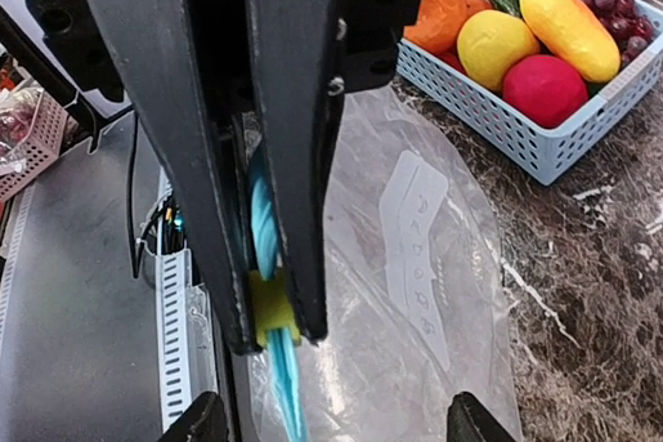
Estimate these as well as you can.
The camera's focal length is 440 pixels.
State whether the yellow fruit at pixel (494, 39) appears left or right of the gripper. right
What's the approach-axis offset to the basket at pixel (541, 151) from the fingertips? Give it in mm. Digits only. 244
Where does the basket at pixel (541, 151) sit, left or right, with respect to the gripper? right
